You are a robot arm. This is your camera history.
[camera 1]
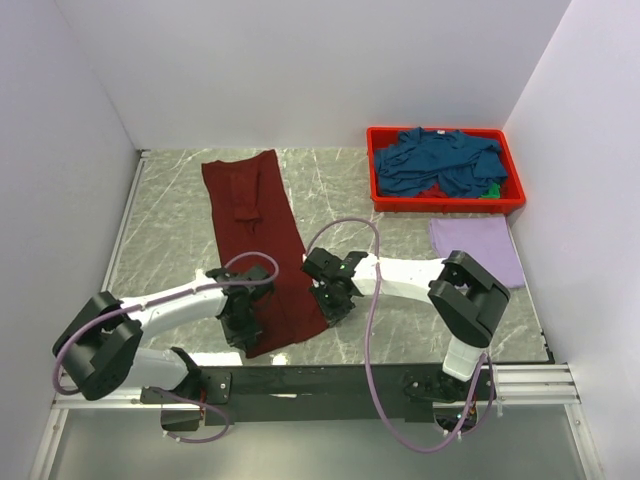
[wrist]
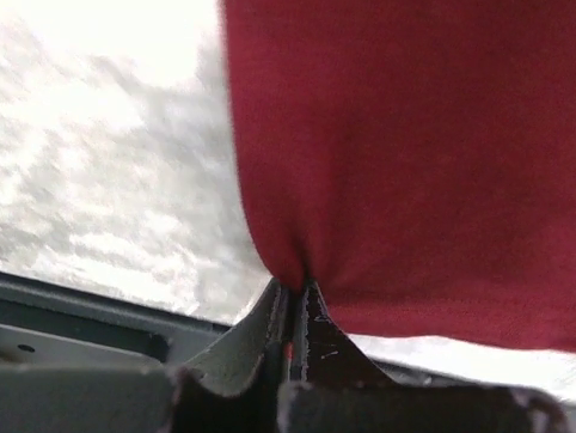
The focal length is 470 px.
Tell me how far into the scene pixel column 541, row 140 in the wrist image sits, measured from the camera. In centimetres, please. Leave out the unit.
10.0
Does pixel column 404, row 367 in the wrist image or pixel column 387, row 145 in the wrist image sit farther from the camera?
pixel column 404, row 367 in the wrist image
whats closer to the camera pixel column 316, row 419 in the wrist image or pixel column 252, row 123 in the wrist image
pixel column 316, row 419 in the wrist image
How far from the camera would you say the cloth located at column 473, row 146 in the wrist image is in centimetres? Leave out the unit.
10.3
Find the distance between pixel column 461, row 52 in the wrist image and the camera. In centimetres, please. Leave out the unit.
8.8
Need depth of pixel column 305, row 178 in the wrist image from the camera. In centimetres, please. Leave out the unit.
11.5
